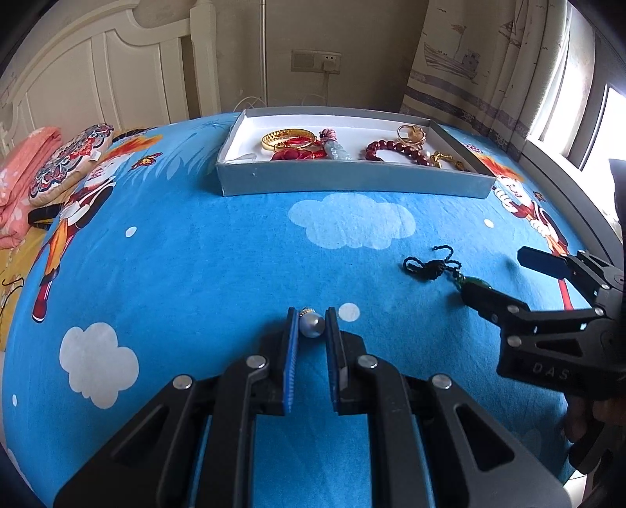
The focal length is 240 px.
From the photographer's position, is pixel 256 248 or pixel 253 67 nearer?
pixel 256 248

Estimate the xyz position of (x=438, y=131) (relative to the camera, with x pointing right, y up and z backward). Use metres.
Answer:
(0.195, 0.193, -0.298)

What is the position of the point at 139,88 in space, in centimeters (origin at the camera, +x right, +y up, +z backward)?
(-64.1, 62.5, -55.0)

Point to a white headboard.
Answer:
[117,74]

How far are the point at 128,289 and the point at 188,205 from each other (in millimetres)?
91

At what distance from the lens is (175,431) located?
0.04m

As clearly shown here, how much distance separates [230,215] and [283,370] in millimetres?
142

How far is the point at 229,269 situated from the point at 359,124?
0.29 m

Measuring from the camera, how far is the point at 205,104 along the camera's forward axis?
66.2 centimetres

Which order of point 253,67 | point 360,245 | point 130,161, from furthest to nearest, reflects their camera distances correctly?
1. point 253,67
2. point 130,161
3. point 360,245

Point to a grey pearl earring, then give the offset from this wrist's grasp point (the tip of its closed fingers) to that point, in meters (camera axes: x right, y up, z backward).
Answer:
[311, 325], offset (0.000, 0.000, 0.011)

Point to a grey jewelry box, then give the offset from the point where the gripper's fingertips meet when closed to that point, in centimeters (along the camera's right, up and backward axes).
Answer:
[352,181], offset (3.5, 10.0, -7.1)

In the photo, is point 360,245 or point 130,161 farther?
point 130,161

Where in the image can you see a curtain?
[488,58]

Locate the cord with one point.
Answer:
(430,268)

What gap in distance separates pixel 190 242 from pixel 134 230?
2.71 inches

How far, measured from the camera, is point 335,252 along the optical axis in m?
0.16

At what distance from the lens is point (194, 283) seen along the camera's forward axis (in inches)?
5.63

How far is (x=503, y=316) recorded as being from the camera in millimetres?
103

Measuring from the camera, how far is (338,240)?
172mm

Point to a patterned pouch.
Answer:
[71,163]

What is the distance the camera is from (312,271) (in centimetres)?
15.4

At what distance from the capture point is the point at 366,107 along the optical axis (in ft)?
2.62
